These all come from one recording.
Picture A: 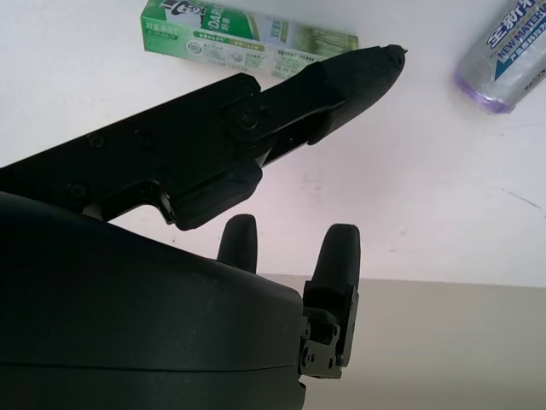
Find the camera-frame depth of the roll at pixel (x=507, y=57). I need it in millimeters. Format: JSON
{"result_mm": 207}

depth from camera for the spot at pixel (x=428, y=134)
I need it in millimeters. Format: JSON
{"result_mm": 309}

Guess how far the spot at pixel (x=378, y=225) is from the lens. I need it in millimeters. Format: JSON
{"result_mm": 425}

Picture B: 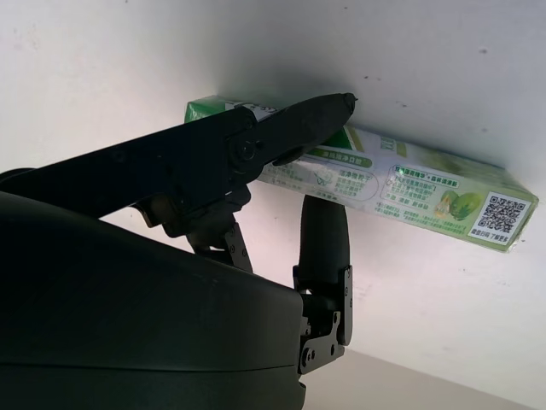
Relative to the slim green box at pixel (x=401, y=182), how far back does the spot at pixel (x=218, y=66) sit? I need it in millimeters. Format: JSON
{"result_mm": 26}

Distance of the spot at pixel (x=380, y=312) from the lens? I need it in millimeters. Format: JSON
{"result_mm": 347}

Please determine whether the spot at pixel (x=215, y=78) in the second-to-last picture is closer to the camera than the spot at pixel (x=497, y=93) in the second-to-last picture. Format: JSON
{"result": false}

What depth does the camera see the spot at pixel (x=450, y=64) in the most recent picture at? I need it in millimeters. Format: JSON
{"result_mm": 124}

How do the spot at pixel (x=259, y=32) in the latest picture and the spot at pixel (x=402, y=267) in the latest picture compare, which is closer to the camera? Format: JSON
{"result": "spot at pixel (x=259, y=32) in the latest picture"}

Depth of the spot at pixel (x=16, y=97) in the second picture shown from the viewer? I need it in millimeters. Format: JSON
{"result_mm": 224}

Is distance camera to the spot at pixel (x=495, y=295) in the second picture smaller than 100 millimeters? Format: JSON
{"result": false}

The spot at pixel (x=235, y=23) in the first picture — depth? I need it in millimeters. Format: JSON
{"result_mm": 226}

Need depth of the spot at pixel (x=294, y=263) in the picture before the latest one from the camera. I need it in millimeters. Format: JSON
{"result_mm": 524}

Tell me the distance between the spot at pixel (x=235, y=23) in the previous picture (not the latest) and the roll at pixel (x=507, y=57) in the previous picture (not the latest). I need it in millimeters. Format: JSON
{"result_mm": 176}

